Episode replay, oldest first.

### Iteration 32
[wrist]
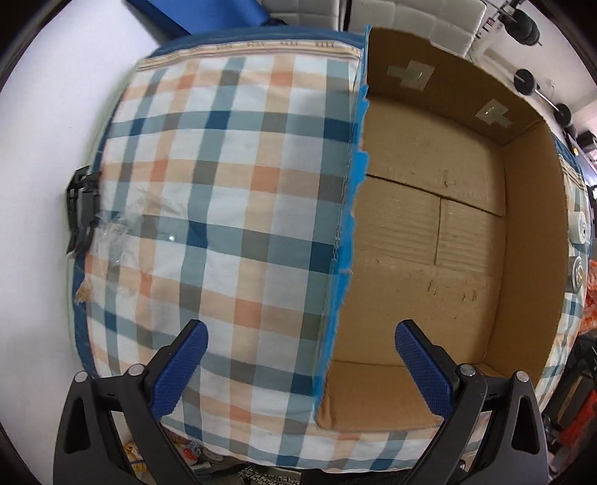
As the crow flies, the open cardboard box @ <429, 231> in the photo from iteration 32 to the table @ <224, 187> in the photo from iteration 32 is 24.0 cm.
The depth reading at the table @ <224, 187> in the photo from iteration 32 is 24.3 cm.

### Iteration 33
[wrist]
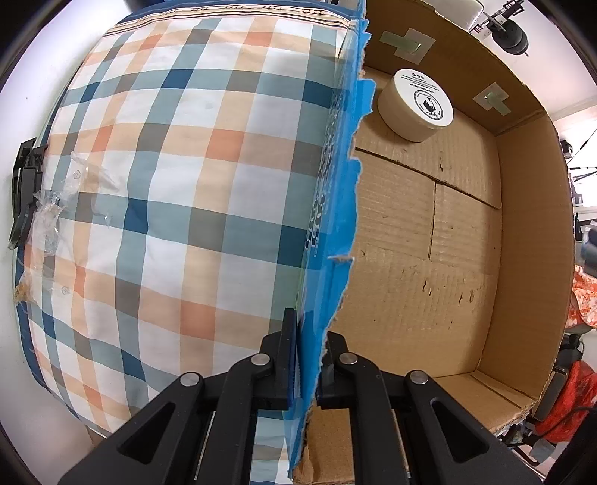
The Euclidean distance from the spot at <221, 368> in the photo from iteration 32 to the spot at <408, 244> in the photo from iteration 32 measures 26.3 cm.
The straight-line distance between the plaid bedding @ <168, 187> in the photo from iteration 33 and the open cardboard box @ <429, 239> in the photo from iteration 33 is 24.3 cm.
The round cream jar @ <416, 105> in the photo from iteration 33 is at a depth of 14.9 cm.
